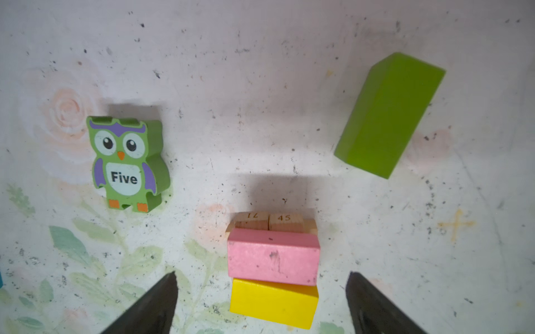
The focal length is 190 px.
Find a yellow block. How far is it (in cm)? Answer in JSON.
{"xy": [281, 303], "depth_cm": 13.1}
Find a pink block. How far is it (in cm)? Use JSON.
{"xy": [268, 255], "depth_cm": 12.3}
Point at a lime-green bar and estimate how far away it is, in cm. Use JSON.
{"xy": [404, 80], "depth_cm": 10.1}
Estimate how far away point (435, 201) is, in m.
0.145
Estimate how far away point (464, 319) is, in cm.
17.0
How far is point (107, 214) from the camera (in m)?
0.181
